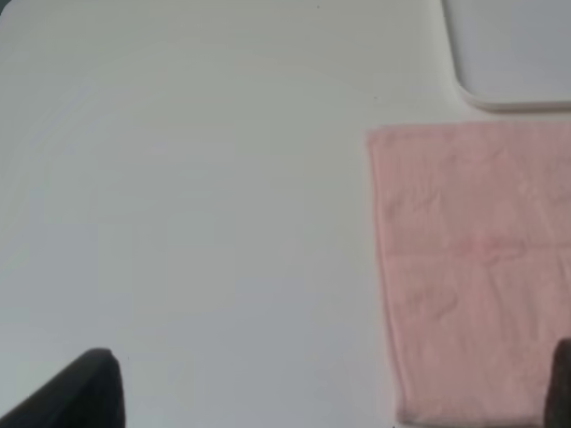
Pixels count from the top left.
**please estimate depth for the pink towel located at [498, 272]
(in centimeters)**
42.2

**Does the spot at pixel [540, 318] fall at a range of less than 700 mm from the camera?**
yes

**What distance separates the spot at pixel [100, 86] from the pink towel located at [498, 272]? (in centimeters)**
35.0

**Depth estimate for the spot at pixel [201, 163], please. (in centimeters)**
49.3

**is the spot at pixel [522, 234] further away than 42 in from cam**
no

